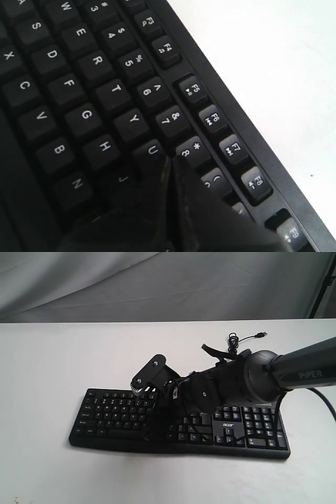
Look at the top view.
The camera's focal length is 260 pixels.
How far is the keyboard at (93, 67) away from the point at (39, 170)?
57 millimeters
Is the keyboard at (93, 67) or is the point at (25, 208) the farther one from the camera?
The keyboard at (93, 67)
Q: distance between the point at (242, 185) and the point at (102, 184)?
67 millimeters
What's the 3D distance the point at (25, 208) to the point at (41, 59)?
73 millimeters
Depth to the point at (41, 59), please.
134 millimeters
